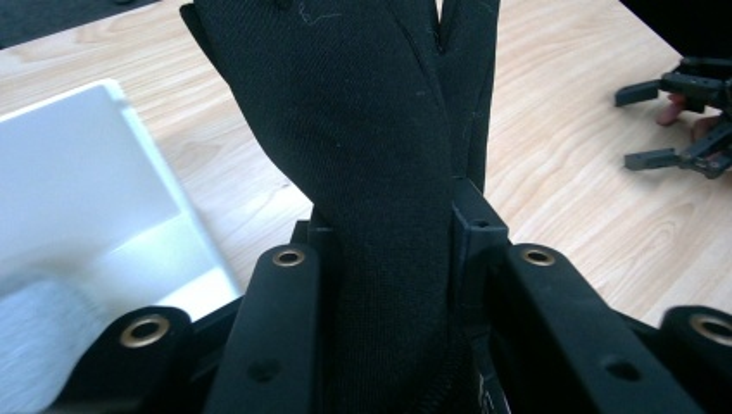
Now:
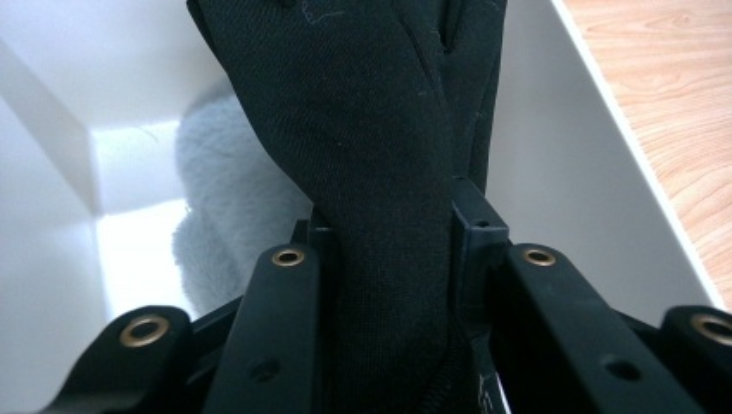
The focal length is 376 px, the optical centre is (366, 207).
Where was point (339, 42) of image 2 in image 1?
moved
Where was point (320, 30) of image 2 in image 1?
moved
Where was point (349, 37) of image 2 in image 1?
moved
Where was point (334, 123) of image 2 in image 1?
moved
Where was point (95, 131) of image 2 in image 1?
out of view
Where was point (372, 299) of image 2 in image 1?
moved
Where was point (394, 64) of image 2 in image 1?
moved
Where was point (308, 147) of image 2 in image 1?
moved
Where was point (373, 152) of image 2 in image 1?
moved
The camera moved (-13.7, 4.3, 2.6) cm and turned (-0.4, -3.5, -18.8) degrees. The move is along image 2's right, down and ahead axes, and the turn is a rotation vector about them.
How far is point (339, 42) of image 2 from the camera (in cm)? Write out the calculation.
Same point in image 1: it moved, so can't triangulate
Estimated depth ≈ 8.6 cm
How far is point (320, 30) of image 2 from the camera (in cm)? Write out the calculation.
Same point in image 1: it moved, so can't triangulate
Estimated depth ≈ 8.6 cm
